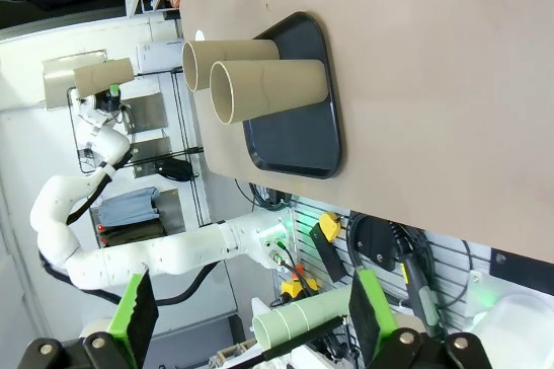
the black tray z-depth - 648 millimeters.
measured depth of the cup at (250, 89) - 458 millimeters.
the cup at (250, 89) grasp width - 70 millimeters.
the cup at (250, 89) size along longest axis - 168 millimeters.
